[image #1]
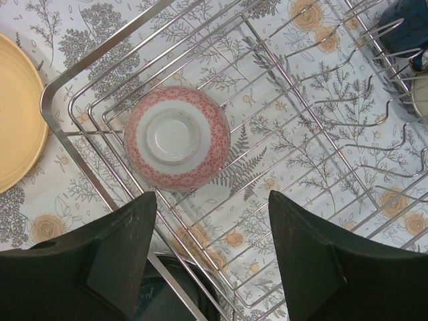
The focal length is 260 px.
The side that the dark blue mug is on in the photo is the right.
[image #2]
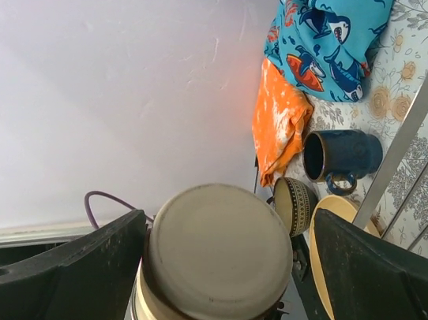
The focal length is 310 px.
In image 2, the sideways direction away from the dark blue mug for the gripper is left.
